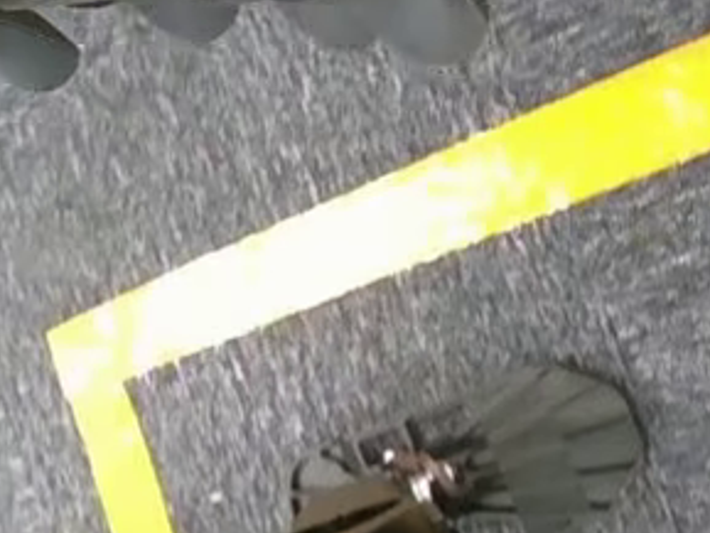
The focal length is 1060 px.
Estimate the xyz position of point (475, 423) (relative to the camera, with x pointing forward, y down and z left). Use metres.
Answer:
(0.676, 0.100, -0.073)

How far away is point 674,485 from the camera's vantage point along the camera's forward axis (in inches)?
25.49

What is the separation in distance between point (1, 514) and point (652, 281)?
1.914 ft

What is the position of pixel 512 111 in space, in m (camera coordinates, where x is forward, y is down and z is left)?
(0.676, -0.093, -0.093)

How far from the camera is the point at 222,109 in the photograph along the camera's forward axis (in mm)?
765

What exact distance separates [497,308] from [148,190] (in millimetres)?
282

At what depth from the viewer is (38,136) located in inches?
33.16

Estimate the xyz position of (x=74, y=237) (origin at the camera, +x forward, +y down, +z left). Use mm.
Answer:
(834, -24, 226)

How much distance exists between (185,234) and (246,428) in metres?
0.151

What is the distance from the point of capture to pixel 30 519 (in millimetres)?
881

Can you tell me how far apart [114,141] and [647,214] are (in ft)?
1.295

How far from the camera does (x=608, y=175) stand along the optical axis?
25.74 inches

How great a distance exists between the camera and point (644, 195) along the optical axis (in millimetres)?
646

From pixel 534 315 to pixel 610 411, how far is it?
0.243 feet

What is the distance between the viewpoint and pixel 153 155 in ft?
2.604

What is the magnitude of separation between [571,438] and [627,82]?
0.693 ft

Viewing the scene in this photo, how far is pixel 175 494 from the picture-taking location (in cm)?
81.0

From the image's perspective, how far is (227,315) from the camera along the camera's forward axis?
0.777m
